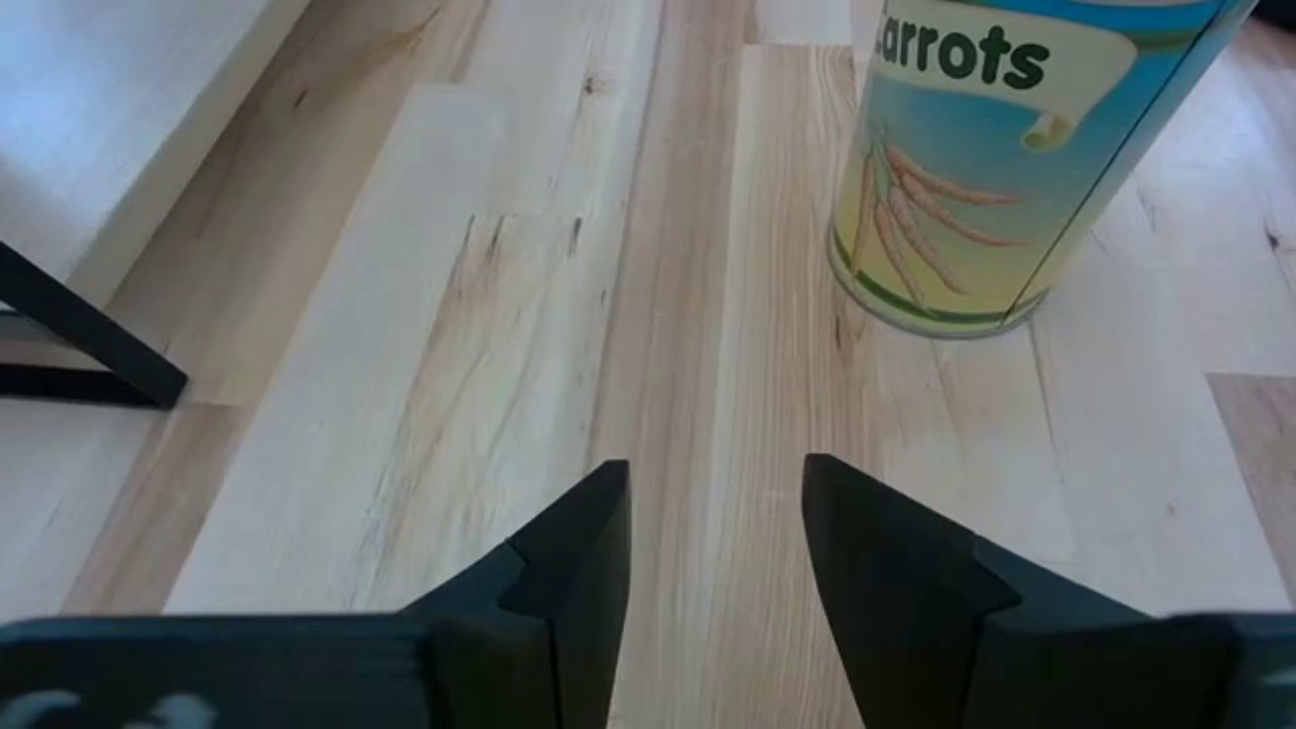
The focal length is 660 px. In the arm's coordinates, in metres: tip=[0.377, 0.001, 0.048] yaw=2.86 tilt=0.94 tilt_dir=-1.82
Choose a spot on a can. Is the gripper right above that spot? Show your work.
Can: at (1027, 90)
Spot straight below the gripper: (709, 584)
Error right in the image: about 0.064 m
Error up in the image: about 0.068 m
Image right, in the arm's axes = (cos(yaw), sin(yaw)) = (cos(2.86), sin(2.86)) = (-0.961, 0.278)
Image up, in the arm's axes = (-sin(yaw), cos(yaw)) = (-0.278, -0.961)
Move = error right * image right + error up * image up = 0.064 * (-0.961, 0.278) + 0.068 * (-0.278, -0.961) = (-0.080, -0.048) m
Goal = tip + move = (0.377, 0.001) + (-0.080, -0.048) = (0.297, -0.047) m
Length of the move = sqrt((-0.080)^2 + (-0.048)^2) = 0.093 m
Lined up (within 0.02 m)? 0.093 >= 0.02, so no
